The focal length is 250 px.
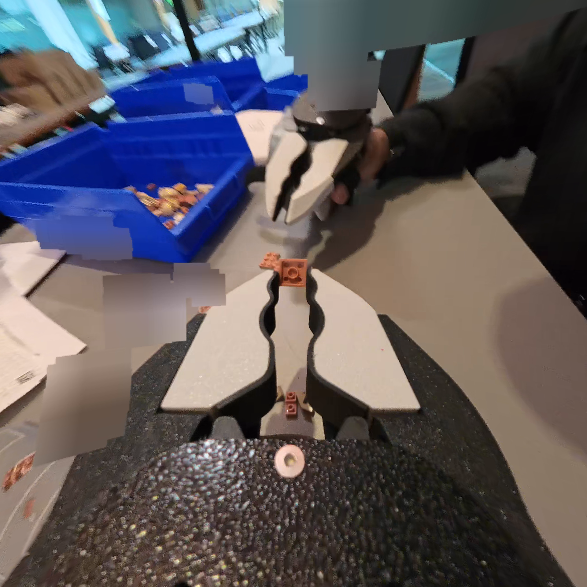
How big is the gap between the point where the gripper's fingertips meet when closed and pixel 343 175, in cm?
14.1

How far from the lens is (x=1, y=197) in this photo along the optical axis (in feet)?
0.971

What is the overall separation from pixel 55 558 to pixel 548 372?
9.96 inches

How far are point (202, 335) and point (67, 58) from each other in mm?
3105

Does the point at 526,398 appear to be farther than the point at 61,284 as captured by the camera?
No

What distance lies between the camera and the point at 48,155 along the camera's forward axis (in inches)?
14.47

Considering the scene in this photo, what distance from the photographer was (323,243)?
294 mm

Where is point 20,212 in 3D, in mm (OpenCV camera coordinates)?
(-351, -103, 316)

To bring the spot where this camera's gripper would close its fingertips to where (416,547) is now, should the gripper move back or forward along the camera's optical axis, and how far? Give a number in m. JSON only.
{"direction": "back", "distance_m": 0.104}

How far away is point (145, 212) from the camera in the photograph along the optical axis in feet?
0.761

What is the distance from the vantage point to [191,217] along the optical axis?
0.273m

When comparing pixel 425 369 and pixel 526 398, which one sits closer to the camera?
pixel 425 369

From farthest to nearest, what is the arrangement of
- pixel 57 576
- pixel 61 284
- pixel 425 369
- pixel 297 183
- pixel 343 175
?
pixel 61 284
pixel 297 183
pixel 343 175
pixel 425 369
pixel 57 576

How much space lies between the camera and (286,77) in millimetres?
777

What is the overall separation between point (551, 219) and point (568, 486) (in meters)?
0.237

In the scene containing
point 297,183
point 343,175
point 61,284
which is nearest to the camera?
point 343,175

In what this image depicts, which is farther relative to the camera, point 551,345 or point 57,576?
point 551,345

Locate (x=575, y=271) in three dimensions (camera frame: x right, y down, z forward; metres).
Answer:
(0.260, -0.020, 0.227)

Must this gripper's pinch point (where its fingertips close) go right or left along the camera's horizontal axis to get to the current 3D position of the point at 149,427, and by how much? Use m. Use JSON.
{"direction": "left", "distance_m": 0.033}

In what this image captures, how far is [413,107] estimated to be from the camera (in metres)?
0.306

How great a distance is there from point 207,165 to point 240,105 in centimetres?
23.2

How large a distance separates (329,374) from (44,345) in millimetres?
315

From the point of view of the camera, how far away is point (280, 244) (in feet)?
0.996

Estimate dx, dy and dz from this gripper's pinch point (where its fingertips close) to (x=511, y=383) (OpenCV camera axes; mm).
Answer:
(151, 73, 27)

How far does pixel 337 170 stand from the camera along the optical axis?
215mm

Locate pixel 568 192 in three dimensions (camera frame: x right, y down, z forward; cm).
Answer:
(25.4, -9.3, 22.8)

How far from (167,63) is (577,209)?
4.430 m
